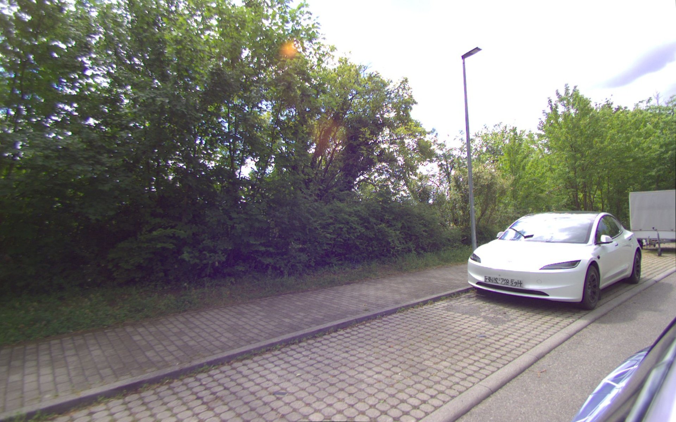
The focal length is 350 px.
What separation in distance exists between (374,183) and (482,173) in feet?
11.8

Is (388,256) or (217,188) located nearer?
(217,188)

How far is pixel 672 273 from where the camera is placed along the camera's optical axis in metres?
7.83

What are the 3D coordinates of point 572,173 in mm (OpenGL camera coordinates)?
(12144, 1634, -17755)

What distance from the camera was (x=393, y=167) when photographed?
9257mm

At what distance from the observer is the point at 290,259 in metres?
7.22

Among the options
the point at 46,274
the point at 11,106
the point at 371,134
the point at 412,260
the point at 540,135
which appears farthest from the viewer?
the point at 540,135

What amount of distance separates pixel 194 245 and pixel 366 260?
157 inches

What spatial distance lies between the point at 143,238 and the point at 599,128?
67.2 feet

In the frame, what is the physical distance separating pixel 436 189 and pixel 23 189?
10720 millimetres

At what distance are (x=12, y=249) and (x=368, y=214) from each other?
6.83 metres

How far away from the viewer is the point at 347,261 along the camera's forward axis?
834cm

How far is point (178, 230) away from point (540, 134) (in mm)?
20257

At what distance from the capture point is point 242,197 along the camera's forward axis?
7.31 metres

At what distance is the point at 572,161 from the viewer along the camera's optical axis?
1779 centimetres

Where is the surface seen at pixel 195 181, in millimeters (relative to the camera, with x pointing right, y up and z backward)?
(-2476, 431, -6292)

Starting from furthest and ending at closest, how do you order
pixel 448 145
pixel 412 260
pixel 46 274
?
pixel 448 145, pixel 412 260, pixel 46 274

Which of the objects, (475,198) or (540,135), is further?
(540,135)

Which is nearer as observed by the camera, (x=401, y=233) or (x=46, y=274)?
(x=46, y=274)

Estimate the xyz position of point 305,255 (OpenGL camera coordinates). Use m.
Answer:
(-0.65, -1.05, -7.93)

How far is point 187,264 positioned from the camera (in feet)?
20.8

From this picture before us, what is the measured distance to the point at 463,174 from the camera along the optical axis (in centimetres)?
1186

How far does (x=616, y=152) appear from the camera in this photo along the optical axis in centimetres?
1771
